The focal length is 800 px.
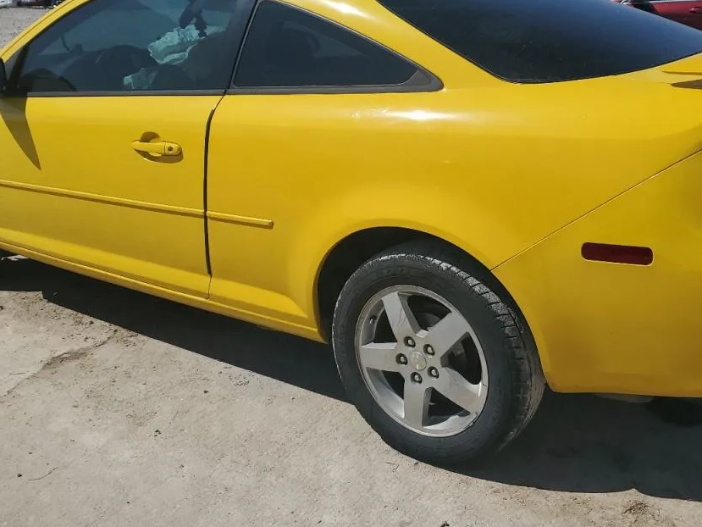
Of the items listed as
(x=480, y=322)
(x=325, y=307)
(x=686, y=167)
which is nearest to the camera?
(x=686, y=167)

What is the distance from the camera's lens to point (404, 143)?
7.68 ft

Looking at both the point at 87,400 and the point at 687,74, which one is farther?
the point at 87,400

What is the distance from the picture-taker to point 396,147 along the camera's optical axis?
2356 mm

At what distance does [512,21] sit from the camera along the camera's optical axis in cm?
262

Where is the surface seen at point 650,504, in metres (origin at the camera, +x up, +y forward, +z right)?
(-0.71, 2.39, 0.89)

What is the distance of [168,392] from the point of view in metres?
3.14

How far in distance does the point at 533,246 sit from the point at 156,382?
1.73 m

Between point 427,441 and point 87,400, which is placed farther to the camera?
point 87,400

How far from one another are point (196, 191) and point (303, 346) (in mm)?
971

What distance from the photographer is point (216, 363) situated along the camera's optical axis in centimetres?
336

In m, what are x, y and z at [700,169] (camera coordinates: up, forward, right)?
(0.23, 1.96, 0.87)

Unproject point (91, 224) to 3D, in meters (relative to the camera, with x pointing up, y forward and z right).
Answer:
(0.16, 3.30, -1.06)

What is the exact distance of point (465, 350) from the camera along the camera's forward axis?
8.18 feet

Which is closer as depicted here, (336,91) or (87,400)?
(336,91)

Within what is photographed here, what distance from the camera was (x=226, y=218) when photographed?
2803 mm

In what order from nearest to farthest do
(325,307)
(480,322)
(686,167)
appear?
(686,167) < (480,322) < (325,307)

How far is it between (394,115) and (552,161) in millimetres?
522

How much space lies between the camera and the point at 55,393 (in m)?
3.16

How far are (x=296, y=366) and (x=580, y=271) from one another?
1525 mm

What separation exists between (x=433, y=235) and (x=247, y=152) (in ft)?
2.43

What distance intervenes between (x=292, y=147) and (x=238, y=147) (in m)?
0.23

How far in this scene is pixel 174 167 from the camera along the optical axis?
2898 mm
